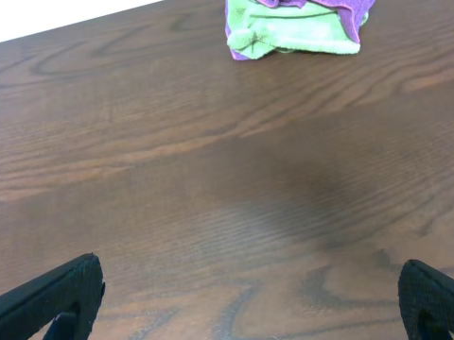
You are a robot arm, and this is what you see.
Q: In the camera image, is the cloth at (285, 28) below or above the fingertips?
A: In the camera image, the cloth at (285, 28) is above the fingertips.
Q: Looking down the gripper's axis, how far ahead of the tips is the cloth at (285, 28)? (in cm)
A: 38.1 cm or so.
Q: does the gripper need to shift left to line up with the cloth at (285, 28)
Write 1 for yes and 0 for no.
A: 0
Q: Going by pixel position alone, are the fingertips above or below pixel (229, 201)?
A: The fingertips appear below pixel (229, 201) in the image.
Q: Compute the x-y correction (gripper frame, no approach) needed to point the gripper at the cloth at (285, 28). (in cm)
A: Shift 4.7 cm right and 7.2 cm up.
